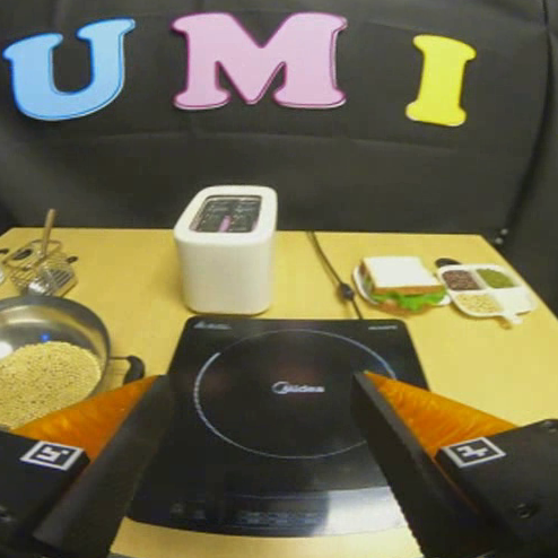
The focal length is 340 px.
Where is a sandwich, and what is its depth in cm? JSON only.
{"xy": [402, 287], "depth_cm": 46.5}
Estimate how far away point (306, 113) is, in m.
0.72
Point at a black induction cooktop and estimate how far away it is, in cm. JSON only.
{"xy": [262, 471], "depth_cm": 22.9}
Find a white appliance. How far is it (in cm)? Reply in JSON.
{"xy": [227, 223], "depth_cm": 44.6}
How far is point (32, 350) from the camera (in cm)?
36.3
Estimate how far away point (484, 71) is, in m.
0.58
